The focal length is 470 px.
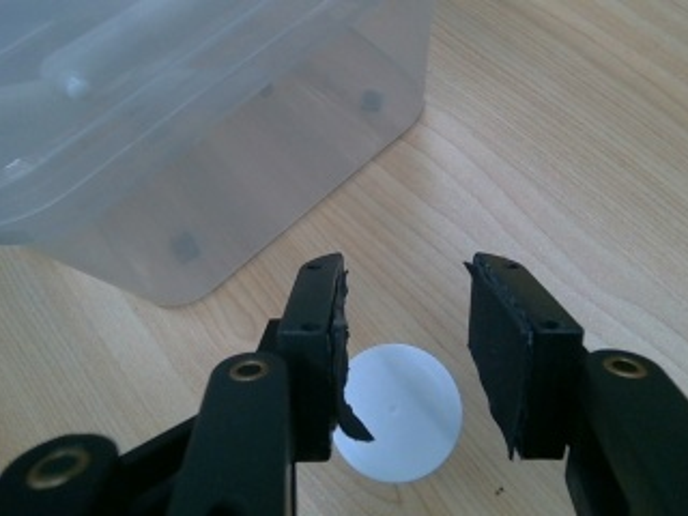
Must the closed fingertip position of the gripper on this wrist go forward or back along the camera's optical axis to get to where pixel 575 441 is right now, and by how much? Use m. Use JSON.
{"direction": "back", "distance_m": 0.041}

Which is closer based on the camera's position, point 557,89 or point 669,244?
point 669,244

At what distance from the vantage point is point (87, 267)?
0.159 m

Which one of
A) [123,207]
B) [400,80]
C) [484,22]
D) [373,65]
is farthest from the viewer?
[484,22]

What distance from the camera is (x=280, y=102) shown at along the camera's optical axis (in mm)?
152

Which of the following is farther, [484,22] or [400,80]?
[484,22]

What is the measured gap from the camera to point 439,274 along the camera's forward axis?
205 mm

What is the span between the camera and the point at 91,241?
0.473 feet

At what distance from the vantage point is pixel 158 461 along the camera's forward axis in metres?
0.065

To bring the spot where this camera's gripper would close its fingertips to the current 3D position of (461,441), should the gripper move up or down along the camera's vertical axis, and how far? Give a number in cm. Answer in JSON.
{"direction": "down", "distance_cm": 6.5}

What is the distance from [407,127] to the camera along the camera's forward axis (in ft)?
0.753

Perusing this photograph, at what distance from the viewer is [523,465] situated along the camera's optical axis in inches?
6.86

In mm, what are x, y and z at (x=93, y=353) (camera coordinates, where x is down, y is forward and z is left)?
(43, 213, 111)

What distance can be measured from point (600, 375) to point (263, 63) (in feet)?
0.380

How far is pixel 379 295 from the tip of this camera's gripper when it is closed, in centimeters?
9.4

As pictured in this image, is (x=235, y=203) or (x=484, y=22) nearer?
(x=235, y=203)

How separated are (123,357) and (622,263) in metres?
0.222

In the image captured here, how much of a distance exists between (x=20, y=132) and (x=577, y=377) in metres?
0.133

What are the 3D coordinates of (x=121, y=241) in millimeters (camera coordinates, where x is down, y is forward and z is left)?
(-5, 153, 71)

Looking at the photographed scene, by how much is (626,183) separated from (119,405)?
0.246 metres

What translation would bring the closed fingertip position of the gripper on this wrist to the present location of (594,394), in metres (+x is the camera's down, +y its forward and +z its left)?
(0.012, -0.049, -0.020)

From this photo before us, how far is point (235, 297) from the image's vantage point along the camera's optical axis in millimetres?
214

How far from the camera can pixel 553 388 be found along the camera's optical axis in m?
0.071

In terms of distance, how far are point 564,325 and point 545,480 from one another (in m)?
0.131

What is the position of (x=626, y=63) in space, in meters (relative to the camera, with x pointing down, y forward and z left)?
(-0.100, 0.231, -0.145)

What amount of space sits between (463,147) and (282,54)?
4.62 inches

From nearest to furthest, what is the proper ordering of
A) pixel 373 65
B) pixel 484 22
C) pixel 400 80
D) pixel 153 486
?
pixel 153 486 → pixel 373 65 → pixel 400 80 → pixel 484 22
